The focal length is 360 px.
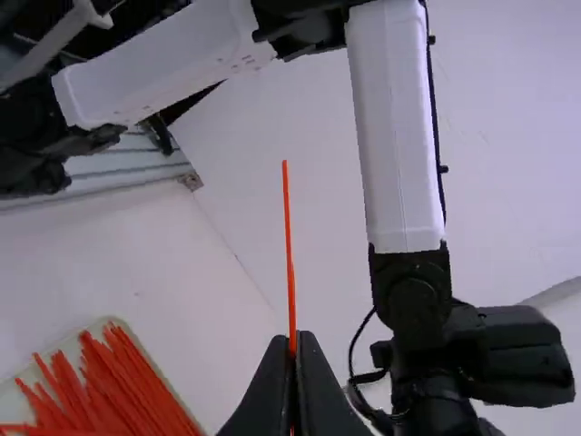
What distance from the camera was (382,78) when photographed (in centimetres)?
24.9

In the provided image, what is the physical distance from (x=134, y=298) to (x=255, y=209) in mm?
373

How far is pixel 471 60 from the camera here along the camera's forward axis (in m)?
0.685

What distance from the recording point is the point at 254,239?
849 mm

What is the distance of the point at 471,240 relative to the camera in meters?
0.767

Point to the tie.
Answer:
[288, 255]

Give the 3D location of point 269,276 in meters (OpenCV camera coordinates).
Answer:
(-0.054, 0.132, 0.864)

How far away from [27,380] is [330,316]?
632 millimetres

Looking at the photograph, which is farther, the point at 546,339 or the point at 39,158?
the point at 39,158

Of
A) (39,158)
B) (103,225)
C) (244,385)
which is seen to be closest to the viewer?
(39,158)

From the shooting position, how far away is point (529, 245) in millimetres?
750

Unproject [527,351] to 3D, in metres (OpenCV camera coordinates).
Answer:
(0.173, 0.095, 0.258)

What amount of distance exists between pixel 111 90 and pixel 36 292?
253mm

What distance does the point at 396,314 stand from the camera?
261 millimetres

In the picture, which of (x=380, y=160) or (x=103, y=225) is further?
(x=103, y=225)

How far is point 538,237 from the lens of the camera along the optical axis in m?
0.742

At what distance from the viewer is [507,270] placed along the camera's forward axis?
30.36 inches

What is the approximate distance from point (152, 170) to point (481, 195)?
66.9cm
